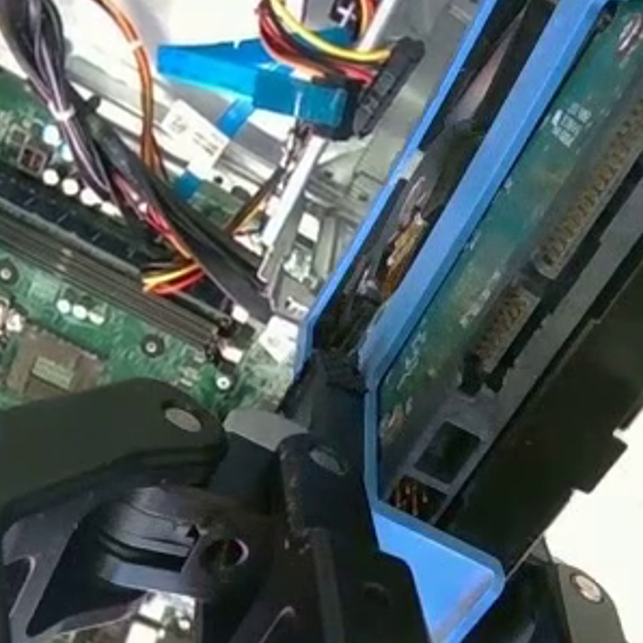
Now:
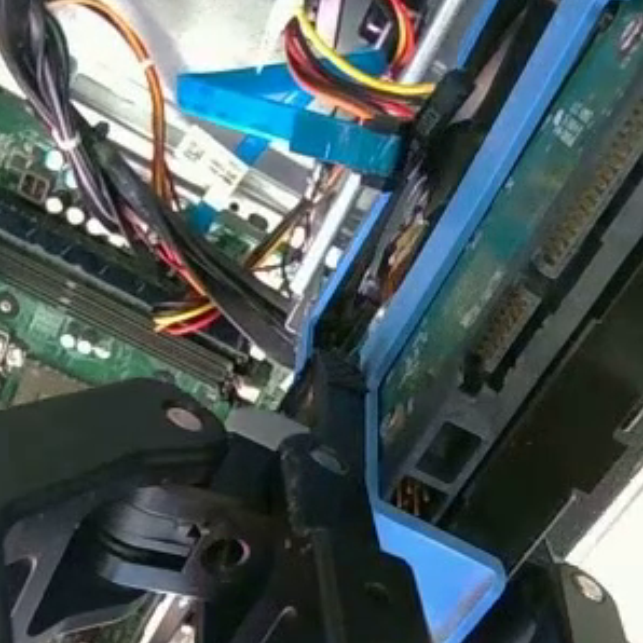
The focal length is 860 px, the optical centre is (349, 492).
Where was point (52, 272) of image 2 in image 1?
[49, 240]
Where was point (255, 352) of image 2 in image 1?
[238, 314]
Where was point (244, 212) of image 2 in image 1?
[228, 185]
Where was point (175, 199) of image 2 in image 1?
[163, 171]
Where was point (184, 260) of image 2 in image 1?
[170, 225]
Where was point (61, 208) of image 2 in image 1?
[57, 179]
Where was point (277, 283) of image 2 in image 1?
[256, 246]
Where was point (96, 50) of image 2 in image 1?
[90, 34]
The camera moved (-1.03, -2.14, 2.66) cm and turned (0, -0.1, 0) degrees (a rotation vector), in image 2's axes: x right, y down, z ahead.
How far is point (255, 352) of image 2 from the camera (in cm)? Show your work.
Match in image 1: (238, 314)
Lens distortion: small
With the camera's turn undone = (238, 314) rotated by (0, 0.1, 0) degrees = (240, 314)
Shift in y = 314 - 352 = -38 px
Pixels from centre = 314 - 492 = -178 px
Depth = (focal length × move down - pixels from centre × move ahead) / shift = (860 × (-2.14) - (-178) × 2.66) / (-38) = (-1840.4 - (-473.48)) / (-38) = -1366.92 / (-38) = 36.0 cm
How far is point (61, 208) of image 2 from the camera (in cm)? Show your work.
Match in image 1: (57, 179)
Lens distortion: small
With the camera's turn undone = (57, 179) rotated by (0, 0.1, 0) degrees = (59, 179)
Shift in y = 179 - 208 = -29 px
Pixels from centre = 179 - 492 = -313 px
Depth = (focal length × move down - pixels from centre × move ahead) / shift = (860 × (-2.14) - (-313) × 2.66) / (-29) = (-1840.4 - (-832.58)) / (-29) = -1007.82 / (-29) = 34.8 cm
